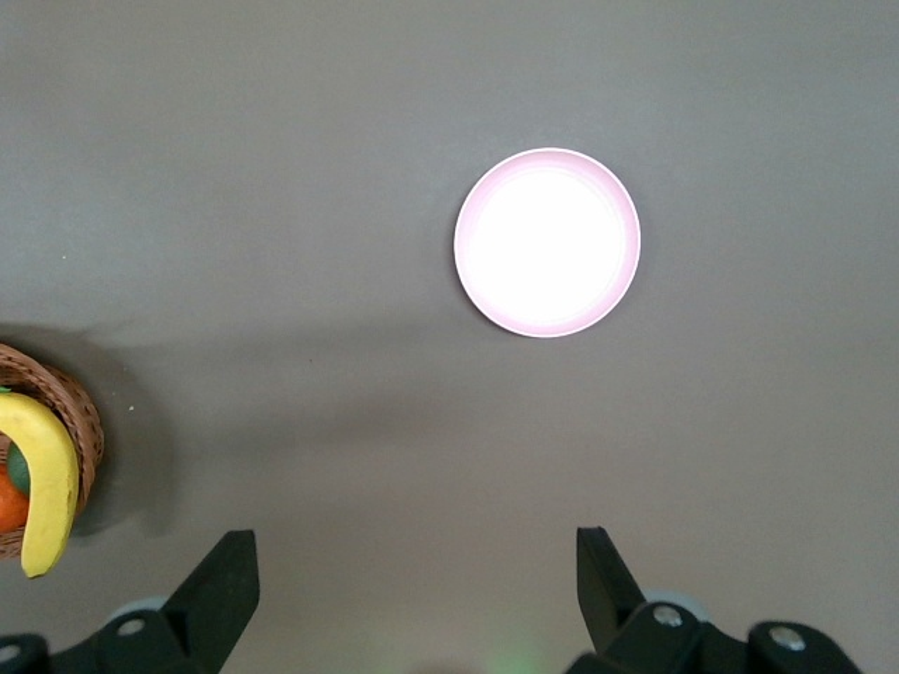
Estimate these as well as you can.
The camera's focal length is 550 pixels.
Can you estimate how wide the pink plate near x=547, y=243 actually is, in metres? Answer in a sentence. From the image, the width of the pink plate near x=547, y=243 is estimated at 0.201 m.
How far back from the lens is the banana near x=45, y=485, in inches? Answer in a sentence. Relative to the camera, the banana near x=45, y=485 sits at a depth of 20.6 in.
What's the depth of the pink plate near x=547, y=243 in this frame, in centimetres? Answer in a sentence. Seen from the camera, the pink plate near x=547, y=243 lies at a depth of 58.8 cm.
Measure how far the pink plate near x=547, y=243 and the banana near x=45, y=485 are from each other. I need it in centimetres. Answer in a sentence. The vector from the pink plate near x=547, y=243 to the banana near x=45, y=485 has a length of 55.8 cm.
